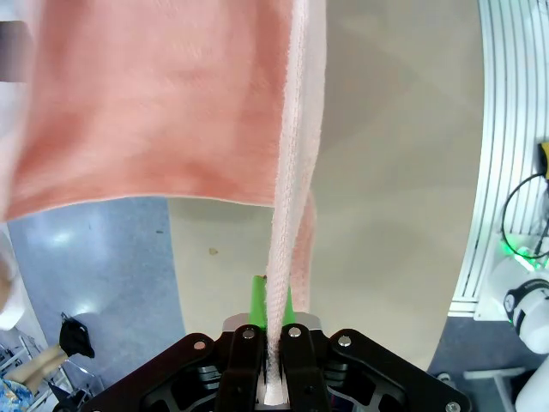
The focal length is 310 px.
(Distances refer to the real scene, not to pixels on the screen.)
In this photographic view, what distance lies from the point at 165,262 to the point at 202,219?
52.26 inches

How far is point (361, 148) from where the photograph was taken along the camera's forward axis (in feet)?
1.651

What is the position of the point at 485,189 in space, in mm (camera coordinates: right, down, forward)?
(474, -49, 585)

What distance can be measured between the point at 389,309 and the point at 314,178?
301mm

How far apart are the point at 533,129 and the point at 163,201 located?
169.5cm

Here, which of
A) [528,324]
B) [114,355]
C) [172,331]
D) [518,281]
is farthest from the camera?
[114,355]

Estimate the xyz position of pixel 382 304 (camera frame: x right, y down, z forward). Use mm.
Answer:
(215, 185, 573)

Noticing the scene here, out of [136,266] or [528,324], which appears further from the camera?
[136,266]

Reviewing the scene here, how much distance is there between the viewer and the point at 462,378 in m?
1.584

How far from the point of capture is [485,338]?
1.474m

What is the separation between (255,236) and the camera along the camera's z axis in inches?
23.69

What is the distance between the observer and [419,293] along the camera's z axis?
0.546m

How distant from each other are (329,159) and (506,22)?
541 mm

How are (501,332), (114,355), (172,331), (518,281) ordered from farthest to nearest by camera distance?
(114,355)
(172,331)
(501,332)
(518,281)

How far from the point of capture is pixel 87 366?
255.4 cm

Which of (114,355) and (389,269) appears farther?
(114,355)

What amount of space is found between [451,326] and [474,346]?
0.869ft

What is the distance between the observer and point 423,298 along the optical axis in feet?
1.795

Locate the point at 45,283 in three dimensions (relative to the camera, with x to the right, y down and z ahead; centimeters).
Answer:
(-218.8, 69.6, 236.2)

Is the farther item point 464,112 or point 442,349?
point 442,349

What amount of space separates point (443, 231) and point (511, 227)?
0.271 m

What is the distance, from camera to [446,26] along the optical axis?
0.401 meters

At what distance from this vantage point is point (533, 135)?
0.516 metres
